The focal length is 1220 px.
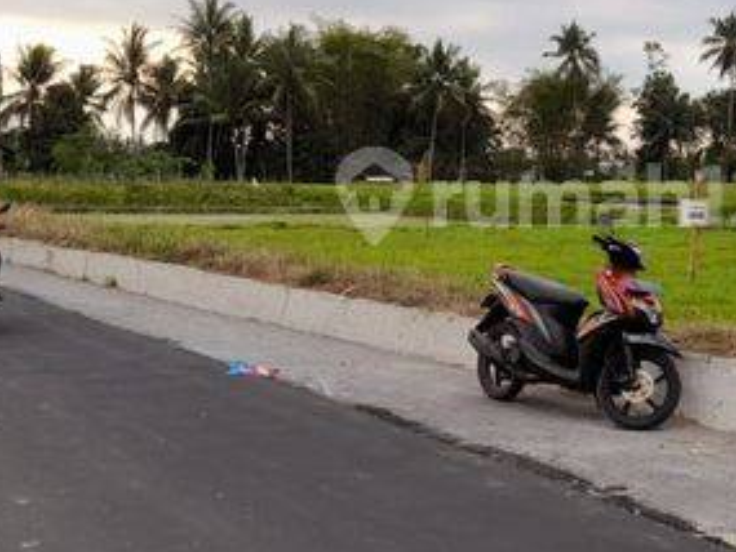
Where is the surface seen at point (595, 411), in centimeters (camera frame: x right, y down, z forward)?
(152, 92, 816)

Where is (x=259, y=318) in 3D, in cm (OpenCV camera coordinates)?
(-113, 45, 1371)

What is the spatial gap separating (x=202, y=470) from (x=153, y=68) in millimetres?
76005

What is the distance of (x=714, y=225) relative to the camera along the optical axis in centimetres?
3024

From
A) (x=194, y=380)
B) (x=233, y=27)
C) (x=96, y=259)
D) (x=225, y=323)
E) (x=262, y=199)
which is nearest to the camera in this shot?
(x=194, y=380)

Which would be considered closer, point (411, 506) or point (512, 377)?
point (411, 506)

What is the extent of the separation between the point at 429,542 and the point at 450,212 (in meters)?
34.3

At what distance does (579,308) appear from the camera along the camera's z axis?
8.28 meters

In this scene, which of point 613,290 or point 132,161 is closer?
point 613,290

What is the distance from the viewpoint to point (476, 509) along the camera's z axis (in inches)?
221

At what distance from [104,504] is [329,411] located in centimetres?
240

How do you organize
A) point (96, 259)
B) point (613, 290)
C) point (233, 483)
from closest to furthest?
point (233, 483), point (613, 290), point (96, 259)

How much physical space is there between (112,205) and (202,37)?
1299 inches

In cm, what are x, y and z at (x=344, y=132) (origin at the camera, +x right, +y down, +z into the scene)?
(-143, -937, 8090)

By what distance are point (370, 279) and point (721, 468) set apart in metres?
6.73

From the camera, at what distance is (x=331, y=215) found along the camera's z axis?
4410cm

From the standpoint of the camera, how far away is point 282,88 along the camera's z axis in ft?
245

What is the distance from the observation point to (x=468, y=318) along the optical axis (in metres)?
10.3

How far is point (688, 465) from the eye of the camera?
6.43 m

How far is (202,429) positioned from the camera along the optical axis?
24.6 feet

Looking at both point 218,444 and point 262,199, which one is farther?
point 262,199

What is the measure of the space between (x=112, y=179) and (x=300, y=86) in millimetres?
22496

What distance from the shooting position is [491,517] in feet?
18.0
